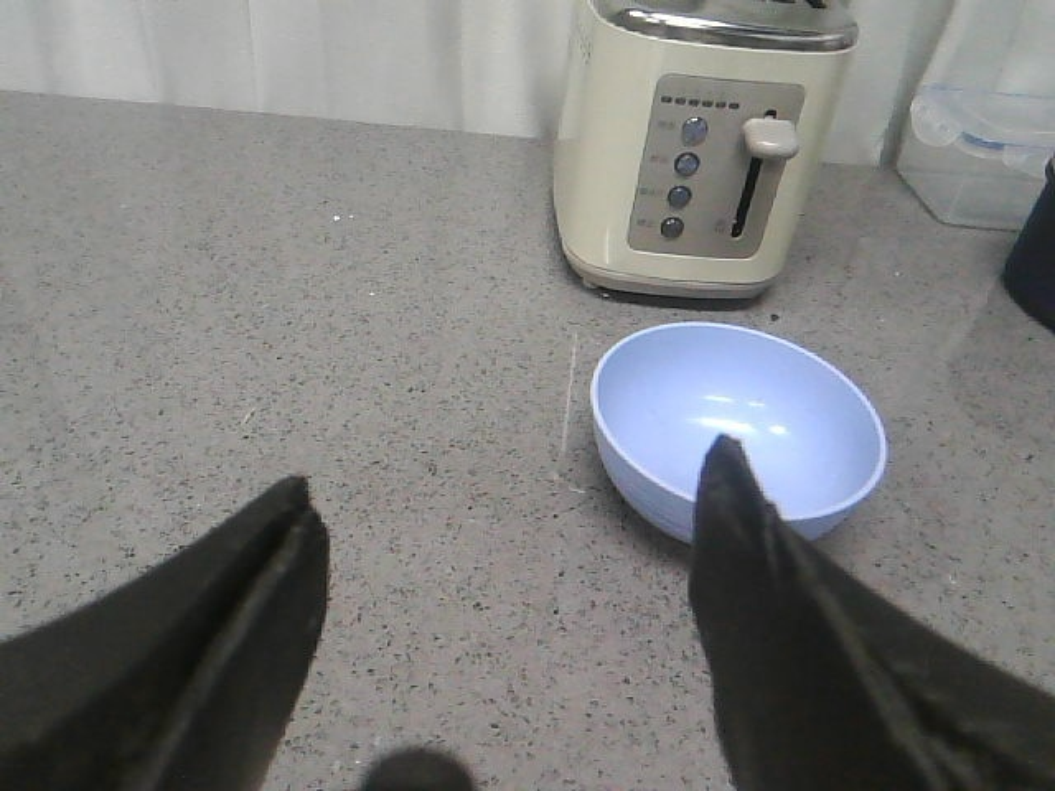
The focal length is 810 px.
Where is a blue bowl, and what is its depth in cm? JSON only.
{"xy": [676, 386], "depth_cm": 42.7}
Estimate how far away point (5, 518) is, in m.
0.355
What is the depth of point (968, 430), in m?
0.458
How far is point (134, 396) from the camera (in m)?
0.423
